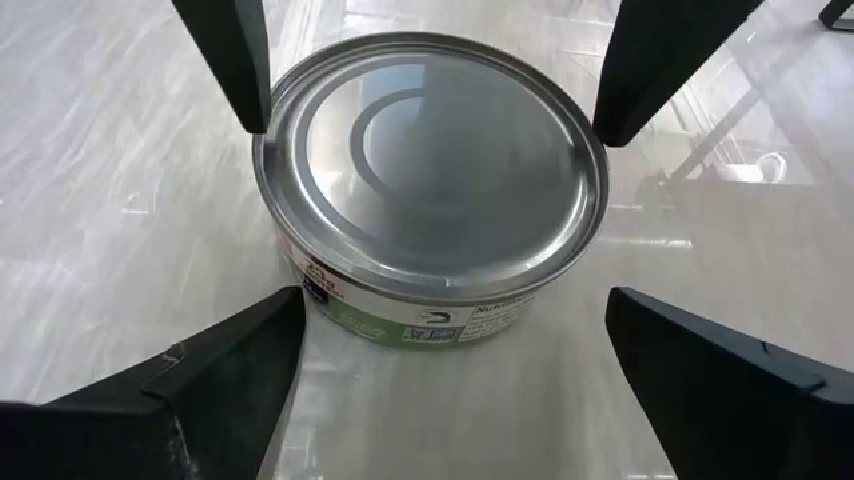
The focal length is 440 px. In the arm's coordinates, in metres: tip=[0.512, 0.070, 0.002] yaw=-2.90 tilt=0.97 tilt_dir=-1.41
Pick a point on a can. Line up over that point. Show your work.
Can: at (427, 175)
Where the gripper would land: (467, 315)
Offset right in the picture ≈ -0.012 m
Offset up in the picture ≈ 0.022 m
Picture right, in the arm's axes = (cos(yaw), sin(yaw)) = (cos(-2.90), sin(-2.90)) = (-0.971, -0.239)
Picture up, in the arm's axes = (-sin(yaw), cos(yaw)) = (0.239, -0.971)
Move = offset right × picture right + offset up × picture up = -0.012 × (-0.971, -0.239) + 0.022 × (0.239, -0.971) = (0.017, -0.018) m
Goal = tip + move = (0.512, 0.070) + (0.017, -0.018) = (0.529, 0.052) m
Distance to move = √(0.017² + (-0.018)²) = 0.025 m
Already lined up (within 0.02 m)? 0.025 ≥ 0.02, so no
